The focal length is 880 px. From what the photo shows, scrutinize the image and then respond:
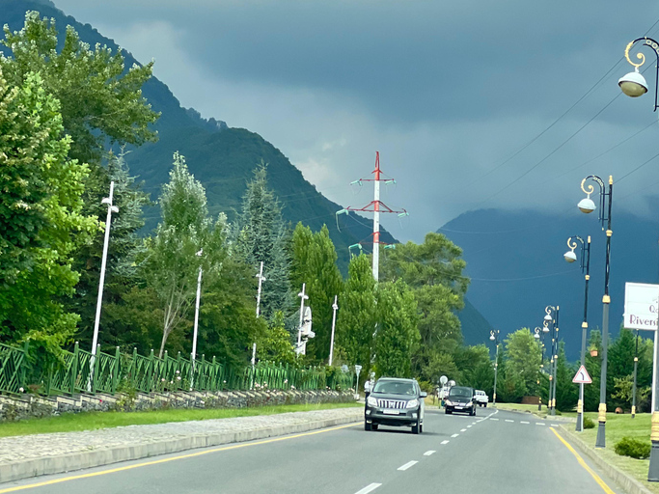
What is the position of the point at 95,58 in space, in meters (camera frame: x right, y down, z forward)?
(-12.60, -10.14, 47.32)

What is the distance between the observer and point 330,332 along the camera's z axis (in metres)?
76.6

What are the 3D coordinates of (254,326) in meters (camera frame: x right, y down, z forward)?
(-4.02, 4.25, 46.89)

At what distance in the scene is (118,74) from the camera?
1921 inches

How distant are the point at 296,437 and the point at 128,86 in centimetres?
3060

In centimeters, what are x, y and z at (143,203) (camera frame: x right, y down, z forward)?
(-1021, -241, 4824)

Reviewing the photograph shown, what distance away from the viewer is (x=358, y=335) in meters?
75.9

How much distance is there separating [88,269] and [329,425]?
18443 millimetres

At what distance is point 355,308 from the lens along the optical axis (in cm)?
7610

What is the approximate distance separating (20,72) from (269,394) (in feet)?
66.8

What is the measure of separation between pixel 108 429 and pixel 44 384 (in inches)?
238

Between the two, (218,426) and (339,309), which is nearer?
(218,426)

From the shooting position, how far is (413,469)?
15882 mm

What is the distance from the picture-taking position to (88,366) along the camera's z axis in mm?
27351

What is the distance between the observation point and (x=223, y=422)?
25.9 metres

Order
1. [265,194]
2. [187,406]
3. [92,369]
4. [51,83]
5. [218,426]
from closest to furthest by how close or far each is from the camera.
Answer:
[218,426] → [92,369] → [187,406] → [51,83] → [265,194]

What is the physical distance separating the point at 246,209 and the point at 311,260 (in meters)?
7.21

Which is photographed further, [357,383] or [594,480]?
[357,383]

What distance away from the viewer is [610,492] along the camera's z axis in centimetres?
1480

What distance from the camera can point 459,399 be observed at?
5627cm

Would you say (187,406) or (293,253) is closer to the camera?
(187,406)

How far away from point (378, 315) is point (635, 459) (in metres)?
54.7

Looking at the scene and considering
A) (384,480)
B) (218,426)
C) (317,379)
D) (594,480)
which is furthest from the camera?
(317,379)
